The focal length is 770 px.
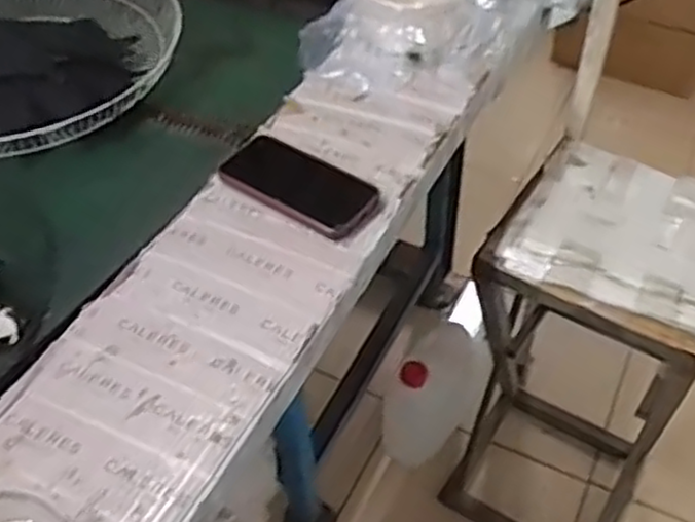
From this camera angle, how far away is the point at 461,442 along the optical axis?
1.44 m

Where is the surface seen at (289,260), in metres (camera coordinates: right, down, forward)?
(-0.053, 0.000, 0.712)

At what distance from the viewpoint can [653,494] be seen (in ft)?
4.59

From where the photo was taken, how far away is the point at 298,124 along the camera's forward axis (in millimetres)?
848

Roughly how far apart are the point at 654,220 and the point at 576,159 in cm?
14.4

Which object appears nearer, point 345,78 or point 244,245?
point 244,245

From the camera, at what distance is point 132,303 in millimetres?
684

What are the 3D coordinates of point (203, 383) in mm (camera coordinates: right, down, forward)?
(-116, 99, 624)

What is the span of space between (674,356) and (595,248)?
15.8cm

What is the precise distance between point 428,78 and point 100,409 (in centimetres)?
52.5

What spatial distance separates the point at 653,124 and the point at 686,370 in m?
1.36

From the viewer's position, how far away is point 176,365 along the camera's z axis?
2.092 ft

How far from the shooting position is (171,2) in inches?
39.98

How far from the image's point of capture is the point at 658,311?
0.88 metres

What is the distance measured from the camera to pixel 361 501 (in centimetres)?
142.2

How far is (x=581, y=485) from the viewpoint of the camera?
1.42 m

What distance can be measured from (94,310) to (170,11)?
502 mm

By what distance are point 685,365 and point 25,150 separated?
78.3 cm

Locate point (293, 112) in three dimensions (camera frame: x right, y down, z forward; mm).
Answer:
(-60, -168, 873)
